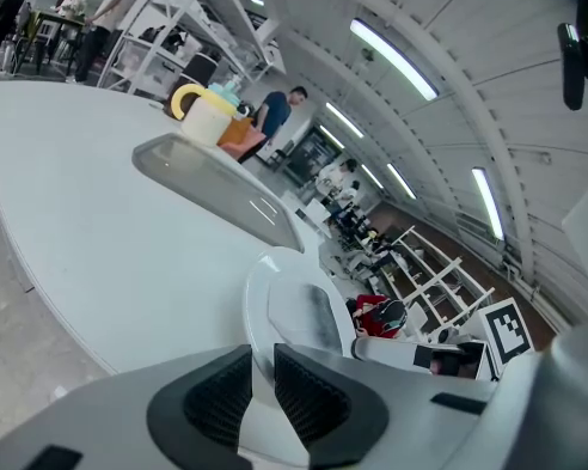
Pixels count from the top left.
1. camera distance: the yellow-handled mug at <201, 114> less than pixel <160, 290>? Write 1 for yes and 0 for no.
0
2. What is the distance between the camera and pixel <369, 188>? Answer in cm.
521.6 centimeters
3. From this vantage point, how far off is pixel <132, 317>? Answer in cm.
8.8 centimeters
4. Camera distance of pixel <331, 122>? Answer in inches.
209.3 inches
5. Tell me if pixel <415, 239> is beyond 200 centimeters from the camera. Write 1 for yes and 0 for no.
1
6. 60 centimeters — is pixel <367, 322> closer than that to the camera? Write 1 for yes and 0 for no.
0
